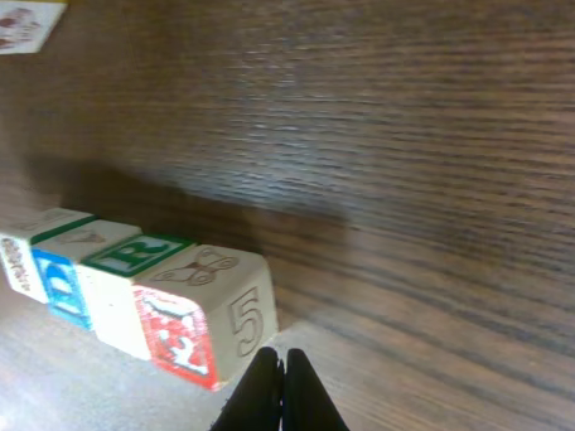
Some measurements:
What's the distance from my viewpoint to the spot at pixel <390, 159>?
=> 0.097 meters or so.
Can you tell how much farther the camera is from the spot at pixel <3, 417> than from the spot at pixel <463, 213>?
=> Just about 0.303 meters.
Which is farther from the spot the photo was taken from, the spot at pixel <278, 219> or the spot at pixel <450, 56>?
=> I'd go with the spot at pixel <278, 219>.
